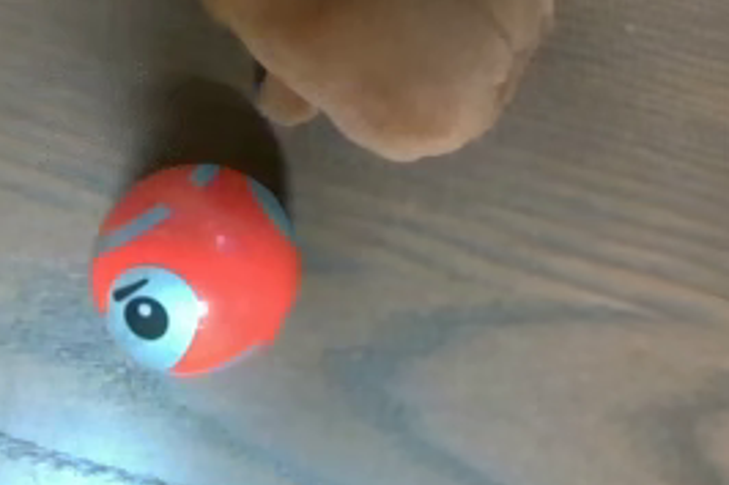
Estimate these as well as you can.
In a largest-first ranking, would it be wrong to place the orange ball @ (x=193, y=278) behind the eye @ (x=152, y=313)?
yes
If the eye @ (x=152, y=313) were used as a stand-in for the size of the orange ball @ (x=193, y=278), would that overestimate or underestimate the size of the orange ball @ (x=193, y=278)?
underestimate
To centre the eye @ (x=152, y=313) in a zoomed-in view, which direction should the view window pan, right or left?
left
